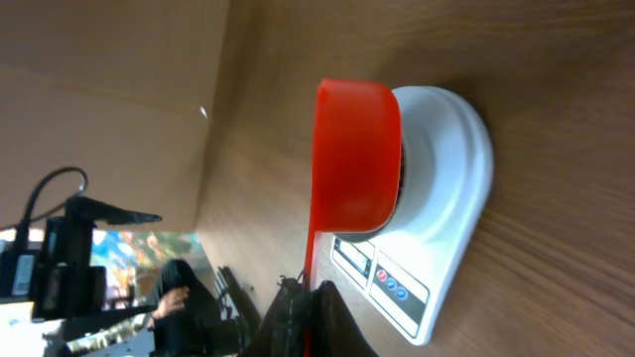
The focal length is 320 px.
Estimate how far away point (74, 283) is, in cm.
32.2
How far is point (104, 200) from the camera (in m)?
0.935
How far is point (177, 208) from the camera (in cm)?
105.2
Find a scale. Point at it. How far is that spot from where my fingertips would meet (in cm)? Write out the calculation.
Where the fingertips would meet: pixel (314, 296), depth ~ 9.5 cm
Scale: pixel (398, 261), depth ~ 30.4 cm
Ahead = object depth - fingertip depth = 30.4 - 9.5 = 20.9 cm
Right of the fingertips ~ 7.9 cm
Down from the fingertips ~ 4.4 cm
Distance = sqrt(ahead**2 + right**2 + down**2) = sqrt(20.9**2 + 7.9**2 + 4.4**2) = 22.8 cm
